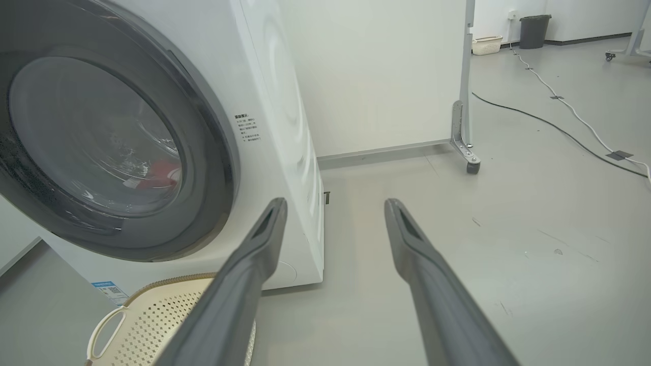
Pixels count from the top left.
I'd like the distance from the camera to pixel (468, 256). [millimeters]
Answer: ~639 mm
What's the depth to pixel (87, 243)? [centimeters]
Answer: ~47.3 cm
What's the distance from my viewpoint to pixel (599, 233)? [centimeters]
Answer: ~61.0 cm
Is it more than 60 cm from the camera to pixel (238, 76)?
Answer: No
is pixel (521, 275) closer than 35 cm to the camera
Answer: No
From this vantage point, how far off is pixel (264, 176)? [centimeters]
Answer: ~43.9 cm
